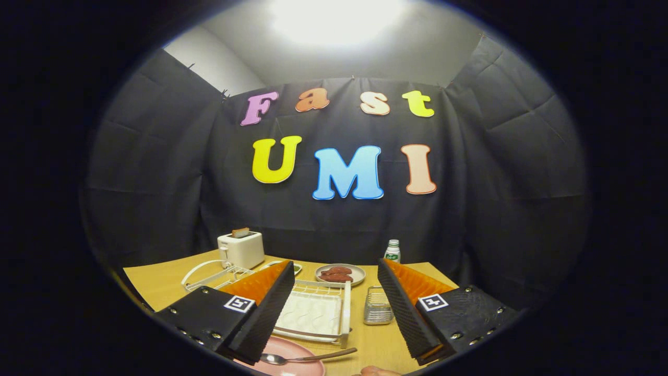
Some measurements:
Query: Distance of the white dish rack at [319, 313] from the lens? Tell me briefly.
Result: Looks like 33.4 cm.
Query: Identify the one closer to the camera: the point at [295, 302] or the small white bottle at [393, 250]. Answer in a sentence.
Result: That's the point at [295, 302].
Query: Estimate, in the real 3D scene, the distance from the white toaster at [241, 248] to the small white bottle at [393, 250]. Tell me briefly.
Result: About 55.6 cm, straight-line.
